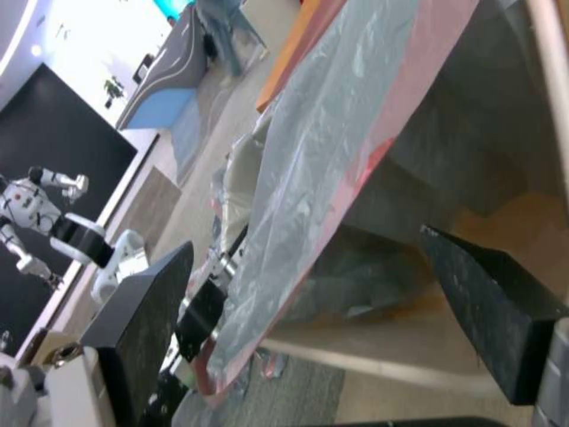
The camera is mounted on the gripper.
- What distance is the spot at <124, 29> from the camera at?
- about 14.4 ft
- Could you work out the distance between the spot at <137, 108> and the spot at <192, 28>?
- about 4.1 ft
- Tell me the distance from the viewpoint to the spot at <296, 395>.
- about 2.4 ft
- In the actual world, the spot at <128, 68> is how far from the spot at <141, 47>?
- about 1.1 ft
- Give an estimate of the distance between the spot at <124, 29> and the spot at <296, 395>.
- about 16.6 ft
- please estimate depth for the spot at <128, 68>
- about 14.6 ft
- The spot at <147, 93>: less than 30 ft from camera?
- yes
